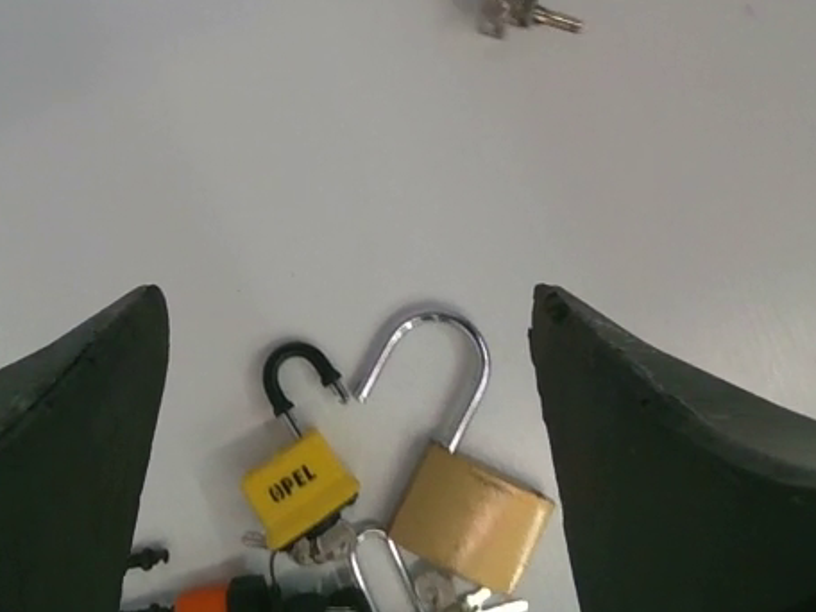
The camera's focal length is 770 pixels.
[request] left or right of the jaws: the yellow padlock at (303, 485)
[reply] left
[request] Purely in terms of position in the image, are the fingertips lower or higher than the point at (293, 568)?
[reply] higher
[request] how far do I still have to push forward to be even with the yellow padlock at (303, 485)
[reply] 44 mm
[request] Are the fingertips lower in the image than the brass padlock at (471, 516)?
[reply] no
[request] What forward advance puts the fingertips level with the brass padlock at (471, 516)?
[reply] 37 mm
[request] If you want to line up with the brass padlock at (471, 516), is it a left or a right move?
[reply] right
